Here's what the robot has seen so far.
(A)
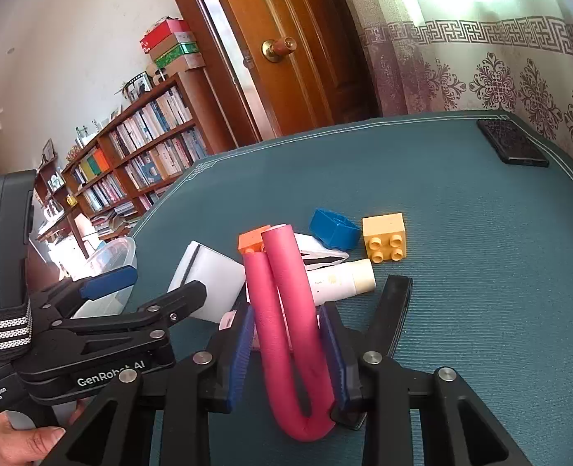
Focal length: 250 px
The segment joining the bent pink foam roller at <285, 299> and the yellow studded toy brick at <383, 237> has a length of 96 mm.
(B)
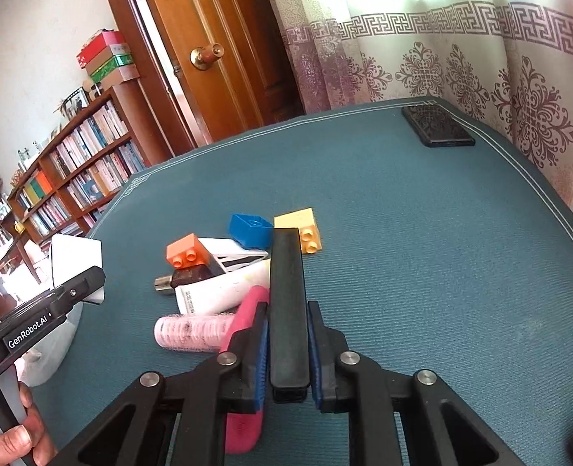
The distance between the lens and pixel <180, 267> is 223 mm.
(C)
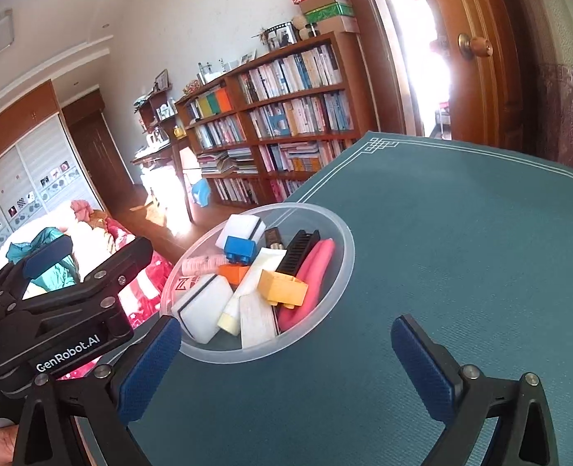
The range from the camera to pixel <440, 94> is 2214 mm.
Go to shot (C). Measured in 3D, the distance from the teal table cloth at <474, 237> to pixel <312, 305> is 198 mm.
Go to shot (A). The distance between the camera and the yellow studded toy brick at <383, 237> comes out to 175 mm.
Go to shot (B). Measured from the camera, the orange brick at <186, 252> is 219 mm away.
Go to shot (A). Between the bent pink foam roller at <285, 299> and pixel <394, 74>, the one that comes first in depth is the bent pink foam roller at <285, 299>.
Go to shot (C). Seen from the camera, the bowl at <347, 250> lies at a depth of 232 mm.
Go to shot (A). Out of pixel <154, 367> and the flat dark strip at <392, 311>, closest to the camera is pixel <154, 367>.
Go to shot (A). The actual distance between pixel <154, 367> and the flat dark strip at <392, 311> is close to 127 mm.
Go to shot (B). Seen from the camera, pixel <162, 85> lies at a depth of 1043 mm.
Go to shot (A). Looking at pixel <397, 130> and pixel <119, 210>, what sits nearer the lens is pixel <397, 130>.
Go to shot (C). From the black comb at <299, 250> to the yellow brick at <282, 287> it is 81 mm.
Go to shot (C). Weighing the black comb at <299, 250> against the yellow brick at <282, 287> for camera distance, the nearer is the yellow brick.
